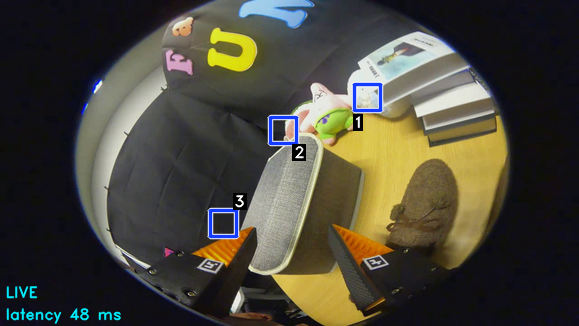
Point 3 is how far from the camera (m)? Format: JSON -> {"result_m": 0.849}
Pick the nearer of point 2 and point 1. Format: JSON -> {"result": "point 1"}
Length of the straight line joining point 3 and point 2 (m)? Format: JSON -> {"result_m": 0.815}
